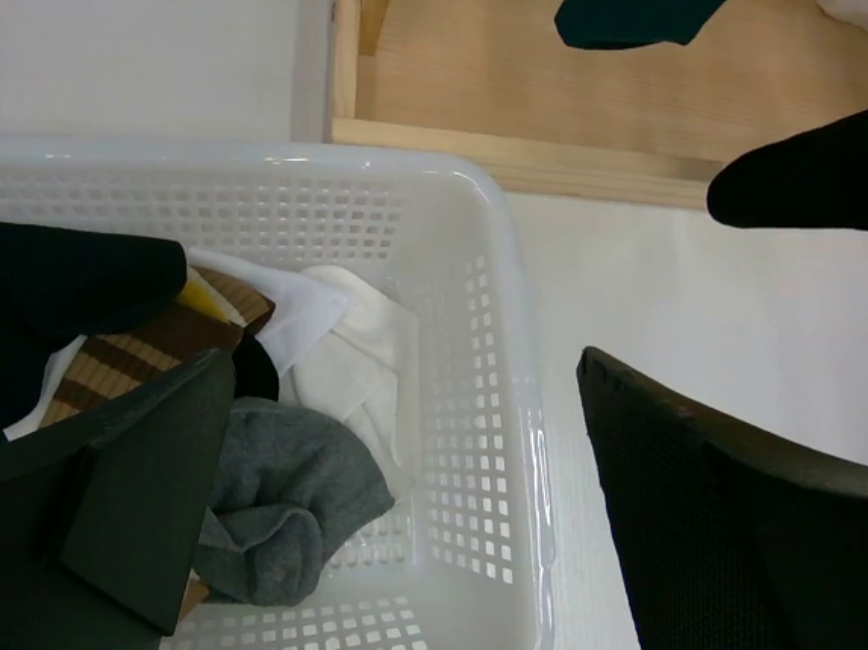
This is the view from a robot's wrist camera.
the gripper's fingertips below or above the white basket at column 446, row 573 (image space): above
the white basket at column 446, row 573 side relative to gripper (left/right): right
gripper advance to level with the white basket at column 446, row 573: 0.007 meters
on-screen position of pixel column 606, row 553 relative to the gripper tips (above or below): below
